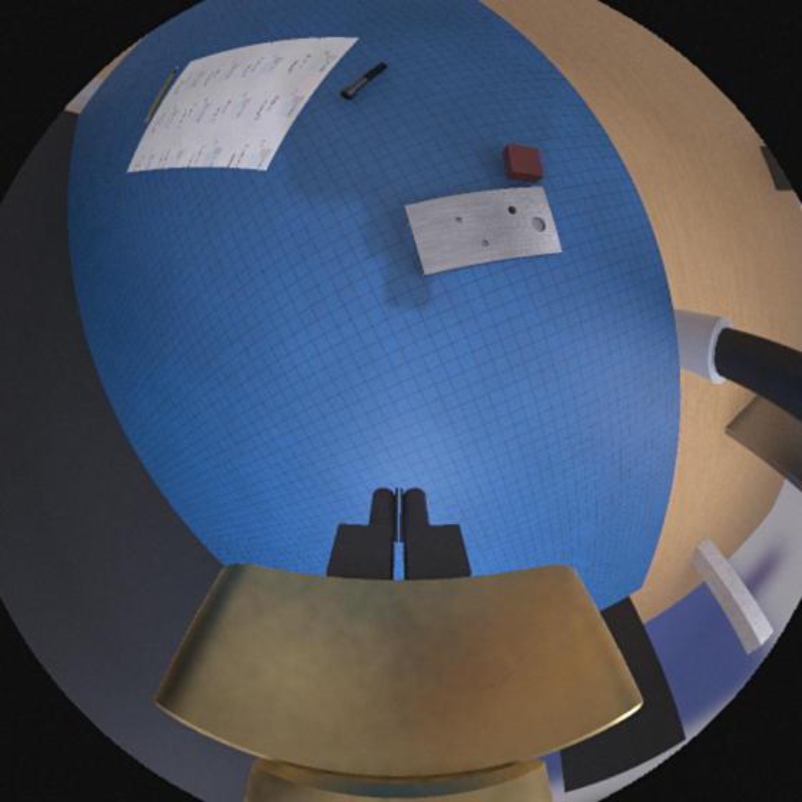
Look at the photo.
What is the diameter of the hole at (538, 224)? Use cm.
~1.3 cm.
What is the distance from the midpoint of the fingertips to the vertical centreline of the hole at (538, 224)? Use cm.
~20.7 cm.
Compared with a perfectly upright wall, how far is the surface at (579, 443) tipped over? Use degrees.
~90 deg.
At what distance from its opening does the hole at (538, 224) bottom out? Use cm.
~0.7 cm.
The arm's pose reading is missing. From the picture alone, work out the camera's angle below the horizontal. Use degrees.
~69 deg.
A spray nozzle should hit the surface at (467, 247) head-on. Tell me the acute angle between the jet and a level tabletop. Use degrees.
~90 deg.
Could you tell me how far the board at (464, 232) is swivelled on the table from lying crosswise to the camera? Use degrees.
~15 deg.
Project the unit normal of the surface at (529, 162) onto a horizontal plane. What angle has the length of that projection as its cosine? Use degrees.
~90 deg.
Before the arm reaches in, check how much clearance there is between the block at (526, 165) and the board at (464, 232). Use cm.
~0.9 cm.
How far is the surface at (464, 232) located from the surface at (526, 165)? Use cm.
~8.8 cm.
